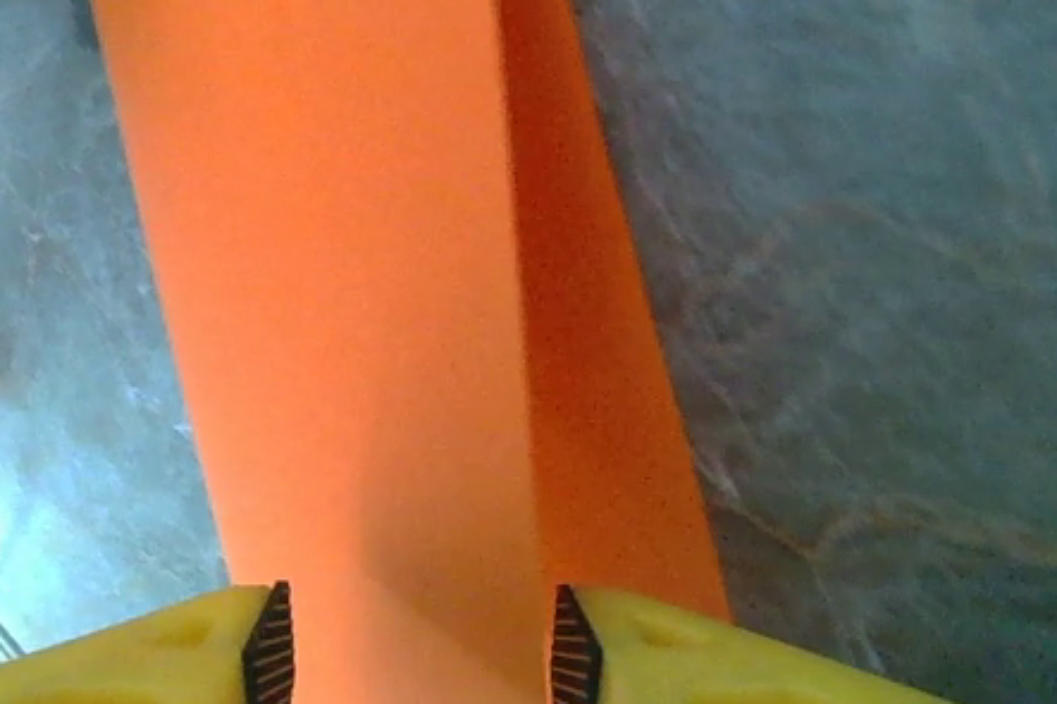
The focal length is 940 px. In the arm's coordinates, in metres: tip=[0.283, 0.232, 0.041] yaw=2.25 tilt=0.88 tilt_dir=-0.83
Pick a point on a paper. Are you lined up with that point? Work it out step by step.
Paper: at (344, 192)
Spot straight below the gripper: (554, 542)
Offset right in the picture ≈ -0.039 m
Offset up in the picture ≈ 0.030 m
Picture right, in the arm's axes = (cos(yaw), sin(yaw)) = (cos(2.25), sin(2.25)) = (-0.628, 0.778)
Picture up, in the arm's axes = (-sin(yaw), cos(yaw)) = (-0.778, -0.628)
Move = offset right * picture right + offset up * picture up = -0.039 * (-0.628, 0.778) + 0.030 * (-0.778, -0.628) = (0.001, -0.049) m
Target = tip + move = (0.283, 0.232) + (0.001, -0.049) = (0.284, 0.183) m
Length of the move = sqrt(0.001^2 + (-0.049)^2) = 0.049 m
Lined up (within 0.02 m)? 0.049 >= 0.02, so no
